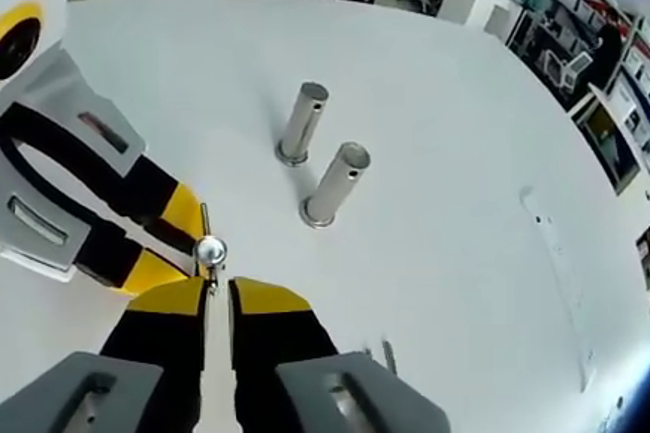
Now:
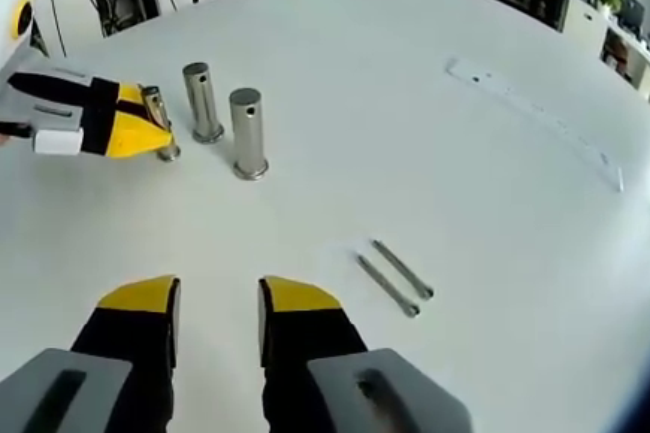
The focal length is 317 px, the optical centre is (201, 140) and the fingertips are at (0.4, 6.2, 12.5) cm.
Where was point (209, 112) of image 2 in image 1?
[304, 137]
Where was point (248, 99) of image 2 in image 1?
[356, 159]
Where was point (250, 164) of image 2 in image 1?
[318, 212]
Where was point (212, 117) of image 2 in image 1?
[305, 142]
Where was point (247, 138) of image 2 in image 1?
[333, 191]
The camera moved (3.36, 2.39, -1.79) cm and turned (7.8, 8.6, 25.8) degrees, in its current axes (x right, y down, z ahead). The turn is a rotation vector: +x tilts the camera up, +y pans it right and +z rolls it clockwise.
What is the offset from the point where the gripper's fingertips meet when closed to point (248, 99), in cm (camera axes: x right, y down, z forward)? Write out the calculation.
In image 1: (356, 159)
Lens distortion: too large to triangulate
Depth by eye ≈ 18.6 cm
Right of the camera = (x − centre x) × depth / focal length = (248 − 201) × 18.6 / 317 = 2.8 cm
Down from the camera = (y − centre y) × depth / focal length = (99 − 140) × 18.6 / 317 = -2.4 cm
Offset = (right, down, depth) − fingertips = (2.8, -2.4, 18.6) − (0.4, 6.2, 12.5) = (2.4, -8.6, 6.1) cm
Would closing now pinch that exact spot? no
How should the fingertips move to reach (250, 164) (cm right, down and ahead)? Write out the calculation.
In image 1: (318, 212)
Lens distortion: too large to triangulate
Depth by eye ≈ 21.5 cm
Right of the camera = (x − centre x) × depth / focal length = (250 − 201) × 21.5 / 317 = 3.3 cm
Down from the camera = (y − centre y) × depth / focal length = (164 − 140) × 21.5 / 317 = 1.6 cm
Offset = (right, down, depth) − fingertips = (3.3, 1.6, 21.5) − (0.4, 6.2, 12.5) = (2.9, -4.6, 9.0) cm
Would closing now pinch that exact spot? no
